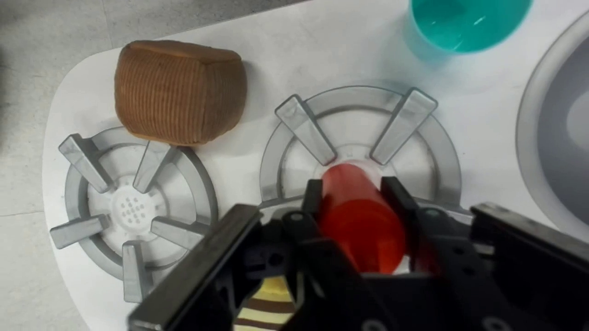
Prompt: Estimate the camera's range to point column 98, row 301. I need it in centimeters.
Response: About 29.7 cm from the camera.

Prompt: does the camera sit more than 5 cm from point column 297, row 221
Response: yes

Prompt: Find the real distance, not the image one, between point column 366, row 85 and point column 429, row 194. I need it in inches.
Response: 3.3 in

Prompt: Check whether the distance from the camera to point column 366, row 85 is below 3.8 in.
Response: no

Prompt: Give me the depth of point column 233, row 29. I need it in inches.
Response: Around 9.3 in.

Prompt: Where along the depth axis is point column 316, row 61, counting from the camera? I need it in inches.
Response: Close to 9.0 in.

